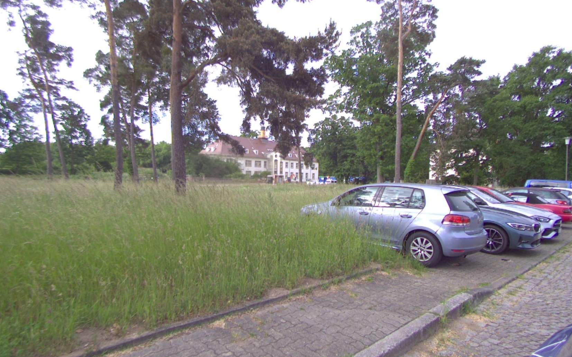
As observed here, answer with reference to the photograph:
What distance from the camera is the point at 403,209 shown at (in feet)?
21.9

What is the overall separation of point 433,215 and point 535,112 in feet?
258

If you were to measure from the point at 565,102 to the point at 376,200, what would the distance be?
2880 inches

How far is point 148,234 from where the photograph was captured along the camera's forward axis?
15.1ft

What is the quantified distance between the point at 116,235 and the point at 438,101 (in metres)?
55.1

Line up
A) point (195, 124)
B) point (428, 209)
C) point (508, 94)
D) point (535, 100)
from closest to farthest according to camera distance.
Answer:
point (428, 209)
point (195, 124)
point (508, 94)
point (535, 100)

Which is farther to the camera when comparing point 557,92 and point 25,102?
point 557,92

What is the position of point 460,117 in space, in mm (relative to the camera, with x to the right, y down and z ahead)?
(24703, -8307, 50321)

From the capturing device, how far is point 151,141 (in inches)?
1783

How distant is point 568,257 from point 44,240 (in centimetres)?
979

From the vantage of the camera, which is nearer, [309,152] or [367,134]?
[367,134]

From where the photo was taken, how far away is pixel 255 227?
4.91 meters

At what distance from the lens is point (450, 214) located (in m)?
6.15

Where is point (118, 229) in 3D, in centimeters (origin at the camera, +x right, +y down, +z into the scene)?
(-180, 53, 360)

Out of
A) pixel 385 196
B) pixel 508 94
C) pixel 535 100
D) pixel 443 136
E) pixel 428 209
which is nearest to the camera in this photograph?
pixel 428 209

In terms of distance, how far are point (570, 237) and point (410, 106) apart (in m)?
48.2

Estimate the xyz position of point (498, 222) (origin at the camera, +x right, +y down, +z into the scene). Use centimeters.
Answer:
(487, 98, 818)

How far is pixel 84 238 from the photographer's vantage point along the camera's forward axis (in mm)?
3776

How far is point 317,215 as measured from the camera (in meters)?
5.82

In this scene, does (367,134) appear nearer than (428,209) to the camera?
No

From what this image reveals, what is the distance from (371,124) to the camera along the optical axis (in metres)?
56.2

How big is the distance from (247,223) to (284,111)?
300 inches

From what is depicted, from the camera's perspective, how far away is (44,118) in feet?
134
